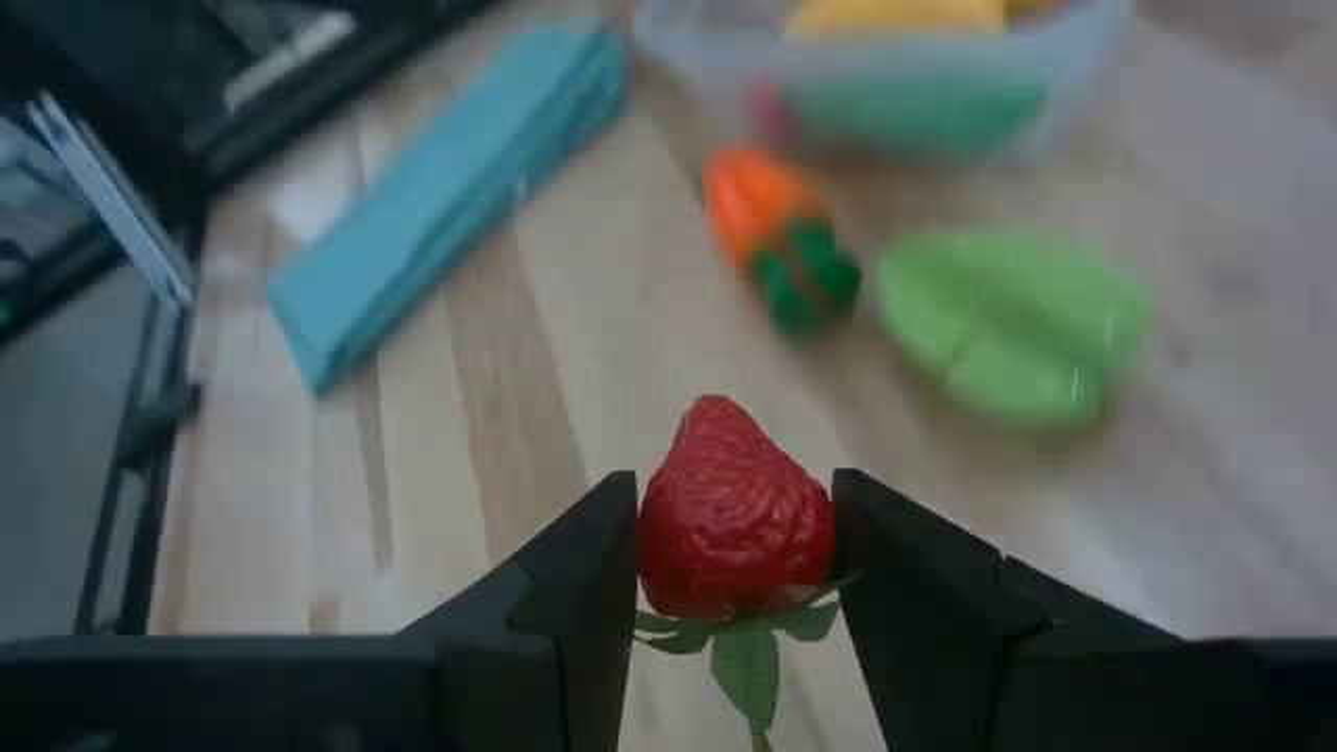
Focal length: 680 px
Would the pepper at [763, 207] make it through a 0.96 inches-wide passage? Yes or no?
No
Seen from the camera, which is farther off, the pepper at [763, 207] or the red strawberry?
The pepper
